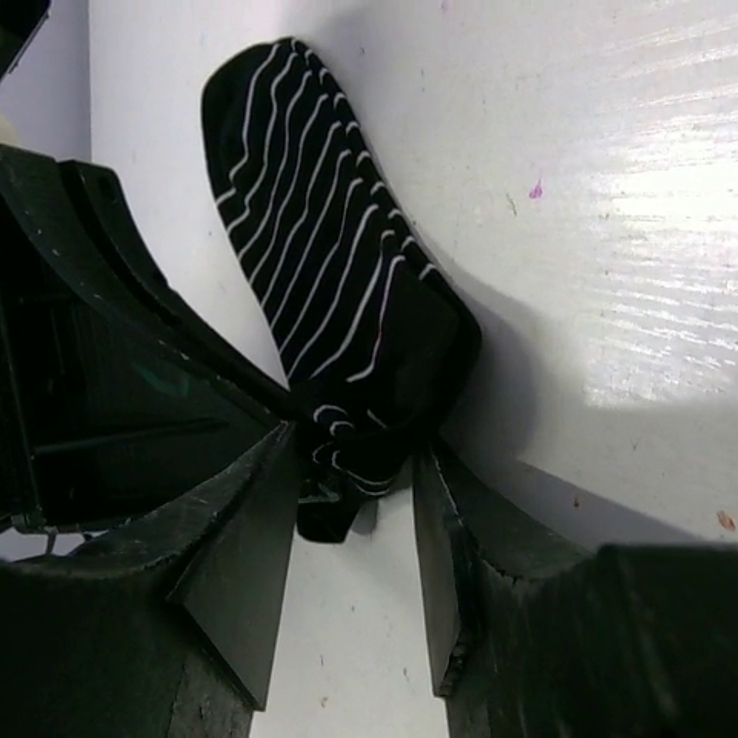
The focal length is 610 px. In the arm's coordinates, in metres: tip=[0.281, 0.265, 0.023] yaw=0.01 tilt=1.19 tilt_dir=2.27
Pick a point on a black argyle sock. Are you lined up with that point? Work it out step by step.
Black argyle sock: pixel (375, 339)
Where the gripper would land if it went straight down: (379, 438)
Error right in the picture: about -0.008 m
Error up in the picture: about 0.024 m
Picture right, in the arm's axes = (cos(yaw), sin(yaw)) = (cos(0.01), sin(0.01)) = (1.000, 0.010)
Picture up, in the arm's axes = (-sin(yaw), cos(yaw)) = (-0.010, 1.000)
Move = error right * picture right + error up * picture up = -0.008 * (1.000, 0.010) + 0.024 * (-0.010, 1.000) = (-0.008, 0.024) m
Goal = tip + move = (0.281, 0.265) + (-0.008, 0.024) = (0.273, 0.289) m
Length of the move = sqrt((-0.008)^2 + 0.024^2) = 0.025 m
Lined up (within 0.02 m)? 0.025 >= 0.02, so no
